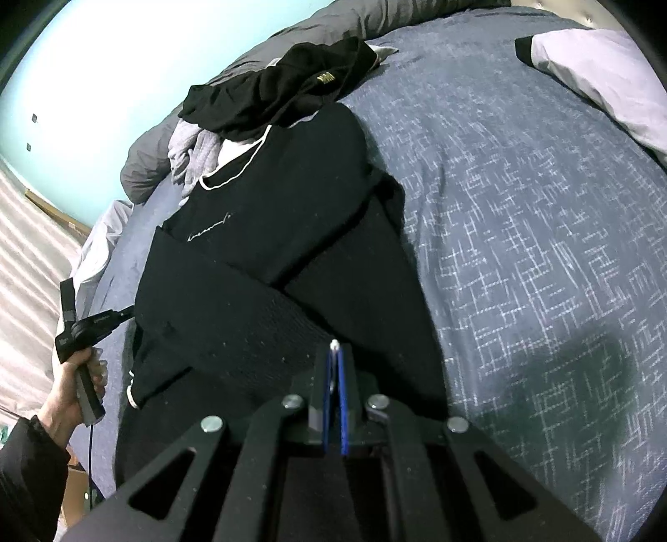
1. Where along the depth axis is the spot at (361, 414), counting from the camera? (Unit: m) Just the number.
0.077
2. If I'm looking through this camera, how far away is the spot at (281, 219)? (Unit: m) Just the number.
0.227
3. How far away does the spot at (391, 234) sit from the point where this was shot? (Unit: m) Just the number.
0.163
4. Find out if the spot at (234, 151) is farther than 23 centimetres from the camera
Yes
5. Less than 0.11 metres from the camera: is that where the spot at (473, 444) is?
Yes
